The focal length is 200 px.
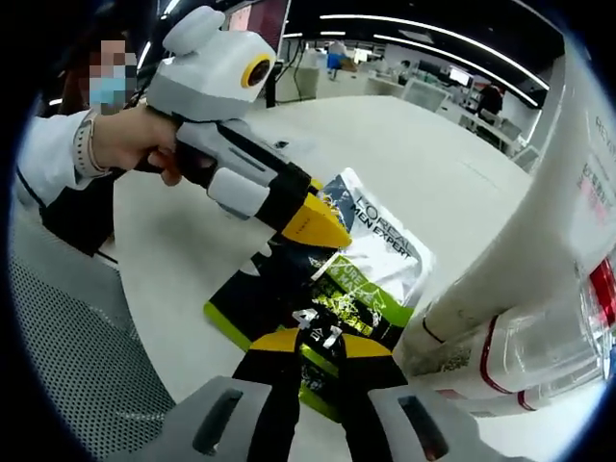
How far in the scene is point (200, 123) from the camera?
0.293ft

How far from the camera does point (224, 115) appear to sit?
107 mm

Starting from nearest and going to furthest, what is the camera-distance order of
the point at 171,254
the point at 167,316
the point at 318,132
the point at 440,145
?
the point at 167,316
the point at 171,254
the point at 318,132
the point at 440,145

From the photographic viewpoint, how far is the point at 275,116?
386 mm

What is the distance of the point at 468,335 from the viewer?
2.43 inches

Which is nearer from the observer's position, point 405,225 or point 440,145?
point 405,225

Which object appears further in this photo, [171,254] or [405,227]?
[405,227]

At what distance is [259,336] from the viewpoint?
11.8 centimetres

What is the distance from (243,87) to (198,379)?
0.192 meters

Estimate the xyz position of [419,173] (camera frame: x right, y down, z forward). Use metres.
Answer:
(0.151, -0.103, 0.274)

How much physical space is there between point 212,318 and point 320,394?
8.8 cm

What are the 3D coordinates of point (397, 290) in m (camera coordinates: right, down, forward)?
(0.059, 0.038, 0.145)

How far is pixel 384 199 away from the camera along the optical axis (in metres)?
0.219

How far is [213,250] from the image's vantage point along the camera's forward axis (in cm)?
15.8

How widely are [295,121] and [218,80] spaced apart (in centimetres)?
33.2

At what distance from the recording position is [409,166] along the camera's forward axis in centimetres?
28.5

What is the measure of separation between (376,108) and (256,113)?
1.237 feet
